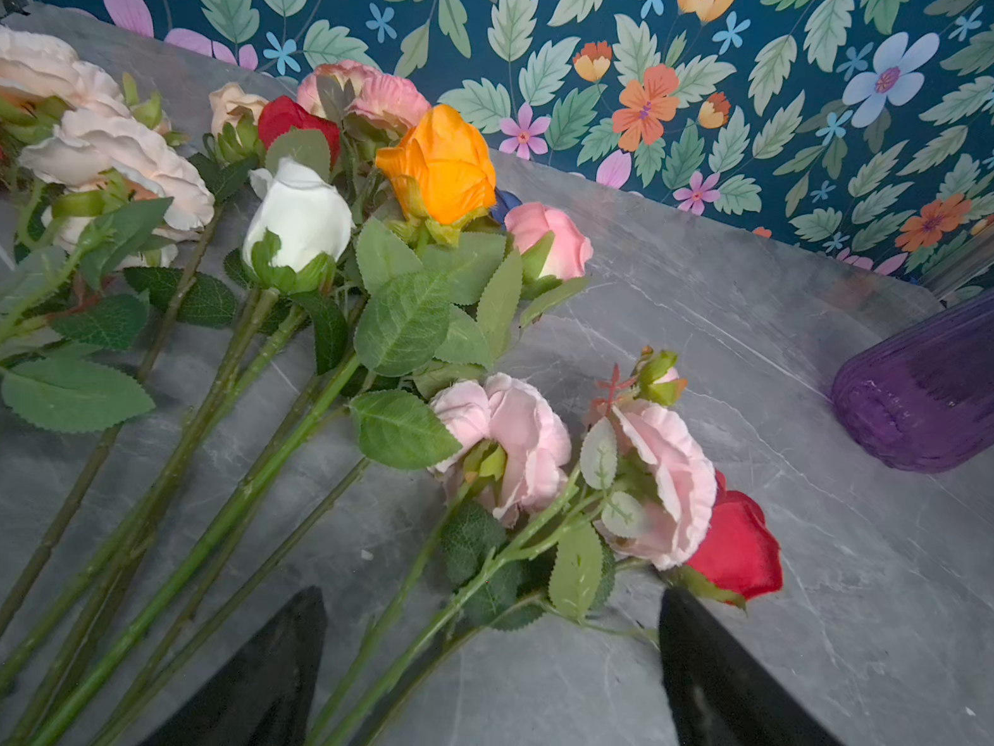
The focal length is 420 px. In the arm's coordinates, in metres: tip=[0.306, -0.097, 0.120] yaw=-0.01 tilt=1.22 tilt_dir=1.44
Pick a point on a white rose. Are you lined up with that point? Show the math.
White rose: at (24, 66)
Spot straight below the gripper: (408, 690)
Error right in the picture ~ -0.218 m
Error up in the picture ~ 0.204 m
Picture right, in the arm's axes = (cos(yaw), sin(yaw)) = (cos(-0.01), sin(-0.01)) = (1.000, -0.010)
Picture up, in the arm's axes = (-sin(yaw), cos(yaw)) = (0.010, 1.000)
Move = error right * picture right + error up * picture up = -0.218 * (1.000, -0.010) + 0.204 * (0.010, 1.000) = (-0.216, 0.206) m
Target = tip + move = (0.306, -0.097) + (-0.216, 0.206) = (0.090, 0.109) m
Length of the move = sqrt((-0.216)**2 + 0.206**2) = 0.298 m
Lined up (within 0.02 m)? 0.298 >= 0.02, so no
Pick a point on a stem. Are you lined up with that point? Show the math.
Stem: at (252, 488)
Spot straight below the gripper: (408, 690)
Error right in the picture ~ -0.074 m
Error up in the picture ~ 0.053 m
Picture right, in the arm's axes = (cos(yaw), sin(yaw)) = (cos(-0.01), sin(-0.01)) = (1.000, -0.010)
Picture up, in the arm's axes = (-sin(yaw), cos(yaw)) = (0.010, 1.000)
Move = error right * picture right + error up * picture up = -0.074 * (1.000, -0.010) + 0.053 * (0.010, 1.000) = (-0.073, 0.054) m
Target = tip + move = (0.306, -0.097) + (-0.073, 0.054) = (0.233, -0.043) m
Length of the move = sqrt((-0.073)**2 + 0.054**2) = 0.091 m
Lined up (within 0.02 m)? 0.091 >= 0.02, so no
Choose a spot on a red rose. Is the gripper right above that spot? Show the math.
Red rose: at (733, 557)
Spot straight below the gripper: (408, 690)
Error right in the picture ~ 0.147 m
Error up in the picture ~ 0.049 m
Picture right, in the arm's axes = (cos(yaw), sin(yaw)) = (cos(-0.01), sin(-0.01)) = (1.000, -0.010)
Picture up, in the arm's axes = (-sin(yaw), cos(yaw)) = (0.010, 1.000)
Move = error right * picture right + error up * picture up = 0.147 * (1.000, -0.010) + 0.049 * (0.010, 1.000) = (0.147, 0.048) m
Target = tip + move = (0.306, -0.097) + (0.147, 0.048) = (0.453, -0.049) m
Length of the move = sqrt(0.147**2 + 0.048**2) = 0.155 m
Lined up (within 0.02 m)? 0.155 >= 0.02, so no
